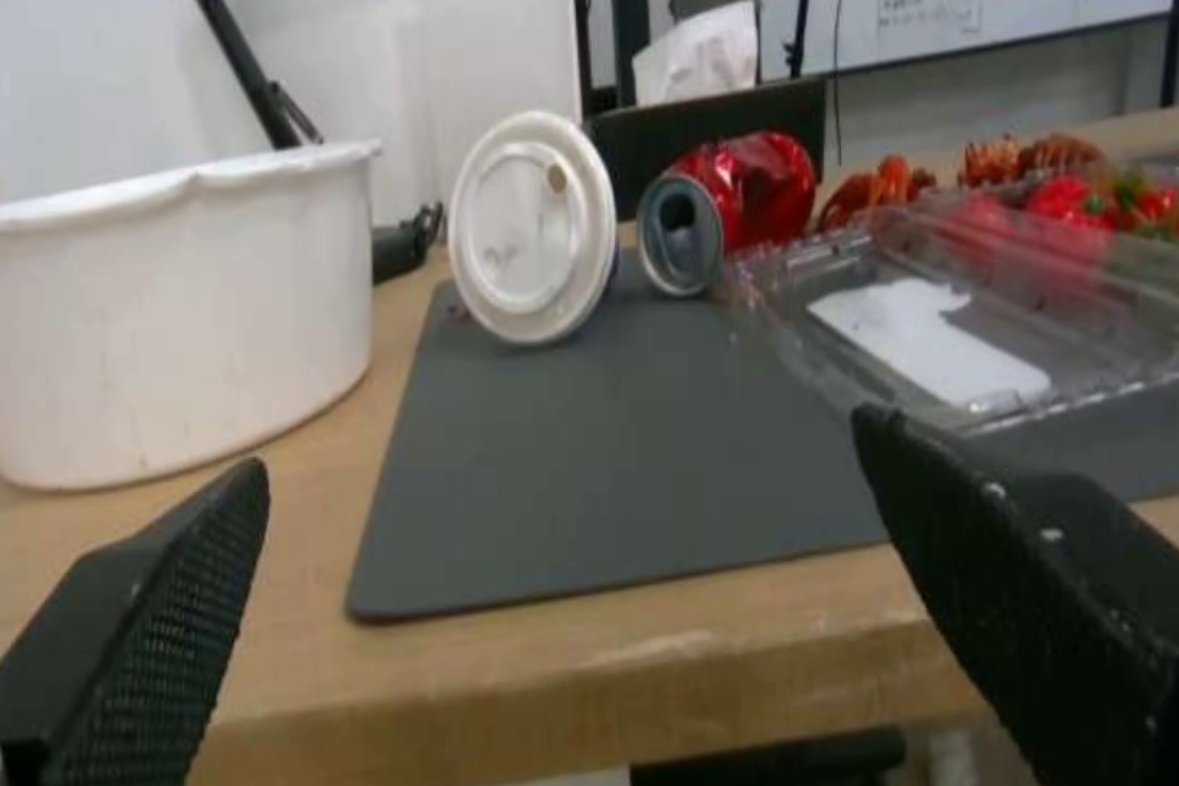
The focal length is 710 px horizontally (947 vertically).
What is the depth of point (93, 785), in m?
0.073
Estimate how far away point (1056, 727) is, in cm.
7.8
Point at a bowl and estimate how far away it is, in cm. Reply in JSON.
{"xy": [150, 302], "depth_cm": 27.9}
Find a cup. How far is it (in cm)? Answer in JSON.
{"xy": [531, 229], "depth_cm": 35.8}
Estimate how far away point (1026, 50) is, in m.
2.601
